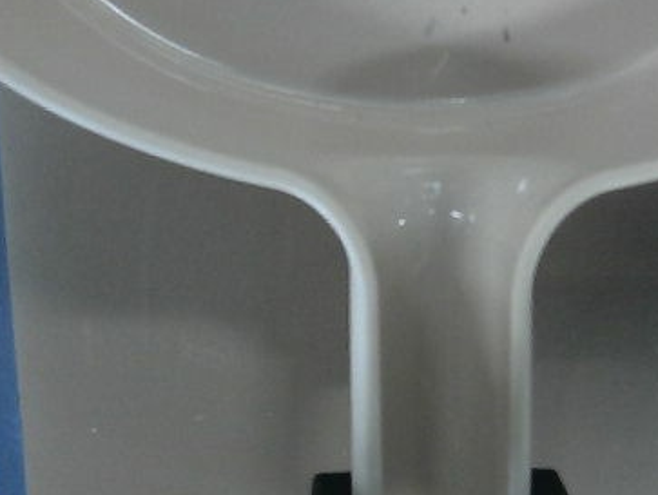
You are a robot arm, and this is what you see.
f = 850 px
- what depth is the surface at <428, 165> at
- 15.6 cm
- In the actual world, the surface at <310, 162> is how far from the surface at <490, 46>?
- 6.6 cm
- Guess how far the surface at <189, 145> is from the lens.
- 15.4 cm
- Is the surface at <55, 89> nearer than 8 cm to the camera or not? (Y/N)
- N
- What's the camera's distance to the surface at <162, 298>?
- 21.7 cm
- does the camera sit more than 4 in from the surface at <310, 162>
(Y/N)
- Y
